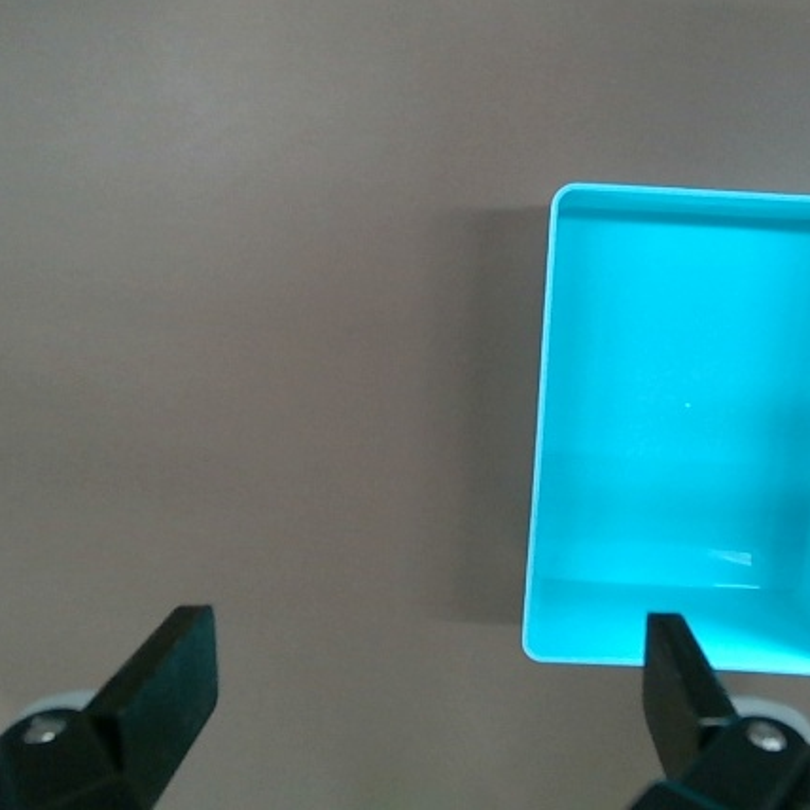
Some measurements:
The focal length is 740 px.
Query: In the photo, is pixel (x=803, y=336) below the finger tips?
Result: No.
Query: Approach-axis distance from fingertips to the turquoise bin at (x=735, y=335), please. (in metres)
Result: ~0.396 m.
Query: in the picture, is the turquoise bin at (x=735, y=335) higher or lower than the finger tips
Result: Higher.
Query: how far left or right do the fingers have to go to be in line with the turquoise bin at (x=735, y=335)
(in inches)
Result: Right 8.0 in.
